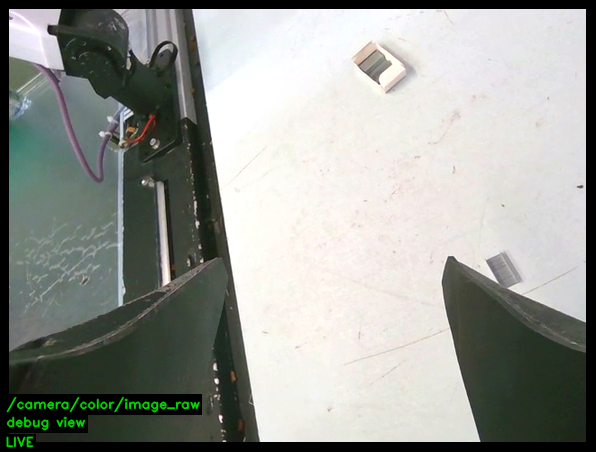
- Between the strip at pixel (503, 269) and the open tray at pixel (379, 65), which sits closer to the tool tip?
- the strip
